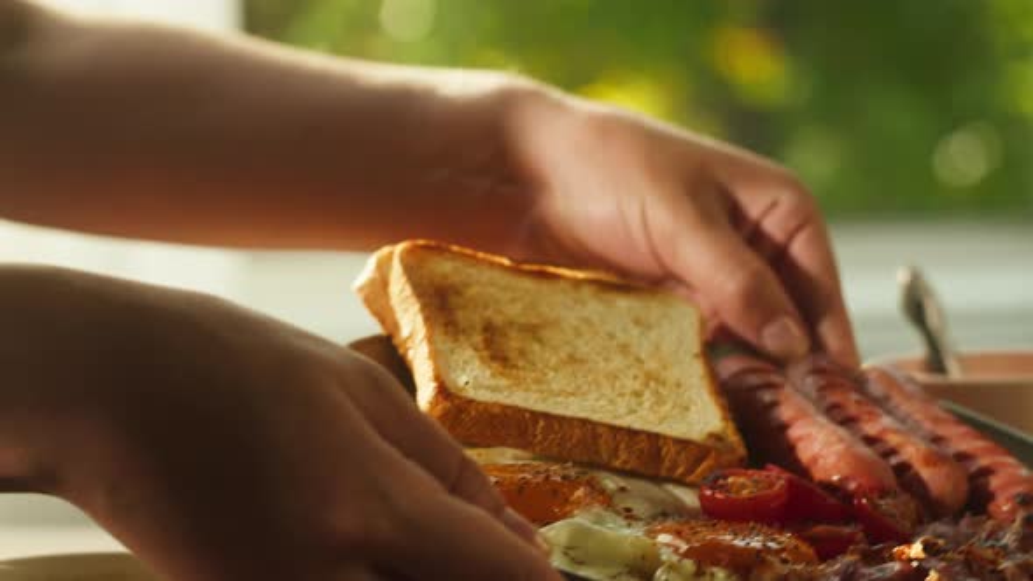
Before I do anything, I need to know how wide the sausage link at pixel 797,429 is. (Unit: centimeters) Roughly is fine. Return JSON.
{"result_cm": 2}

how far is it the sausage link at pixel 797,429 to the grilled sausage at pixel 883,434
(Unit: centimeters) Roughly is fine. Return JSON.
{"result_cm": 3}

From end to end, how long is the slice of toast at pixel 552,361? (Unit: centimeters) Roughly is fine. Return JSON.
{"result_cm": 14}

